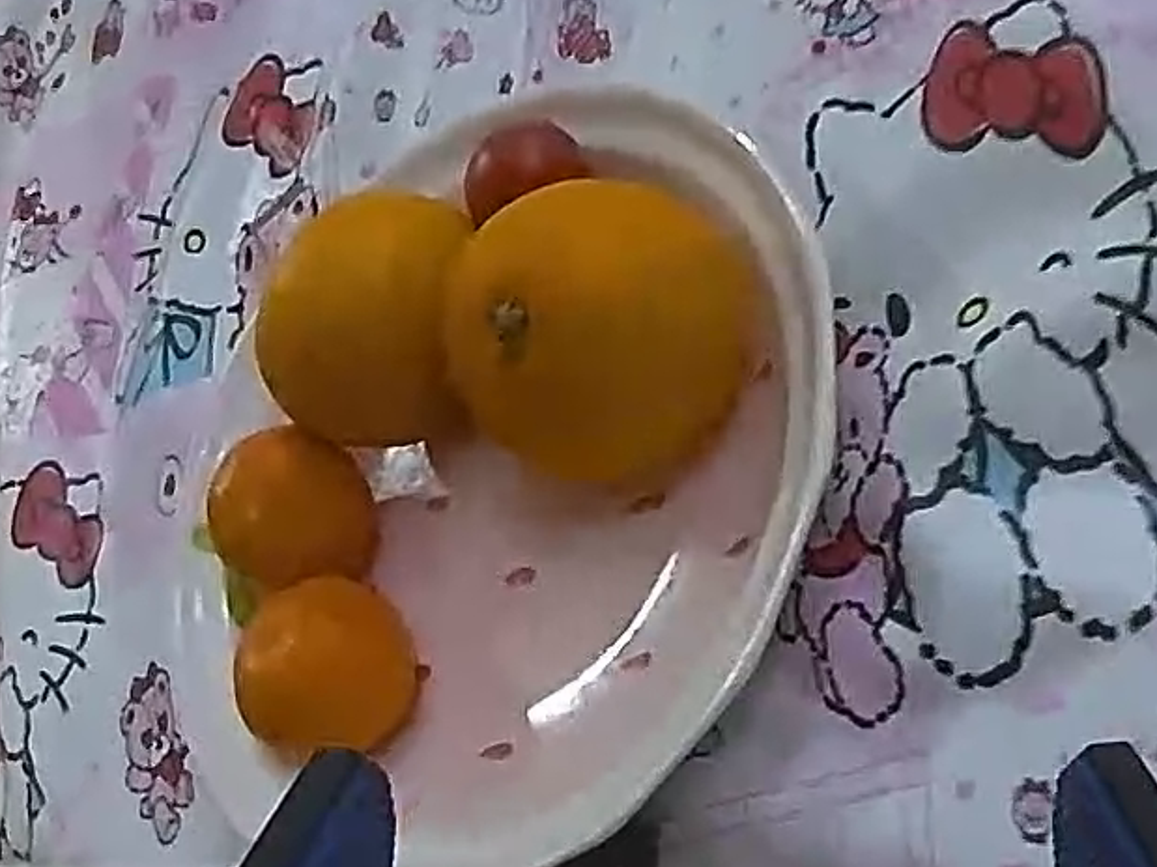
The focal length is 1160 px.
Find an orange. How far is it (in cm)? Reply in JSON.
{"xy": [597, 309], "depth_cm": 21.2}
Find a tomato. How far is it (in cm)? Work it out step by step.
Pixel: (524, 156)
Endpoints: (464, 188), (573, 139)
Size in the image = sqrt((573 - 464)^2 + (188 - 139)^2) = 120 px
True size ≈ 2.9 cm
Distance = focal length * true size / size in the image = 1160 * 2.9 / 120 = 28.0 cm
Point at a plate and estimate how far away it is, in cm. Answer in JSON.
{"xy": [585, 638], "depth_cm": 24.5}
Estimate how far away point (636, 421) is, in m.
0.223
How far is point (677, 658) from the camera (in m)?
0.227
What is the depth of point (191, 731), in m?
0.263
